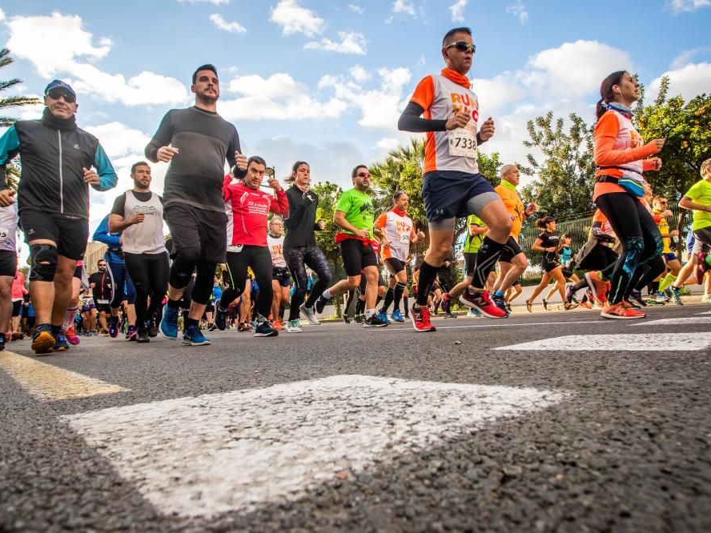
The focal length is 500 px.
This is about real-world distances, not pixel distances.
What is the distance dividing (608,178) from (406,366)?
3.50 meters

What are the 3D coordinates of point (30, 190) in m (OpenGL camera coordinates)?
(-2.86, 0.66, -4.31)

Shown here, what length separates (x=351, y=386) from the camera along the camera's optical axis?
148 centimetres

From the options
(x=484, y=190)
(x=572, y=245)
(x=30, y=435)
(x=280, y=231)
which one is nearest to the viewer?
(x=30, y=435)

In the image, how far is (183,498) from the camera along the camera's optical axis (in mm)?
668

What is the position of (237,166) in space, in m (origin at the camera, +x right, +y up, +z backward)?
(-1.21, 1.02, -5.09)

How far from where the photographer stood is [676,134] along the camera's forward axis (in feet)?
55.8

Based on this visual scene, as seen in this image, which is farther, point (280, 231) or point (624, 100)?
point (280, 231)

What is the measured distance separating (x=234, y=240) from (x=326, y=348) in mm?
3161

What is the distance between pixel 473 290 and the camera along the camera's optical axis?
5348 millimetres

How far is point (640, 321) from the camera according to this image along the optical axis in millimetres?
4283

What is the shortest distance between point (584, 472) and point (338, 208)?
22.7ft

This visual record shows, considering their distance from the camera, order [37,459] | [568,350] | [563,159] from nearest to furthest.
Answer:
1. [37,459]
2. [568,350]
3. [563,159]

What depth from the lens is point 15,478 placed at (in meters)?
0.79

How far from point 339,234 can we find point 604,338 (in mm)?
5447

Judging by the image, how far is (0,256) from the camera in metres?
5.88

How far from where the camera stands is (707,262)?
796 centimetres

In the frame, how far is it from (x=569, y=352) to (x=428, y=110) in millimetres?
2900

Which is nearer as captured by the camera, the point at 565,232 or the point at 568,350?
the point at 568,350

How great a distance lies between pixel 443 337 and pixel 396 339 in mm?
356

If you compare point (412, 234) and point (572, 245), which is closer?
point (412, 234)

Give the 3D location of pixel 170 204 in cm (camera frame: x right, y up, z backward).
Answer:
(-168, 56, -449)

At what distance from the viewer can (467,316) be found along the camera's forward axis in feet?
37.9
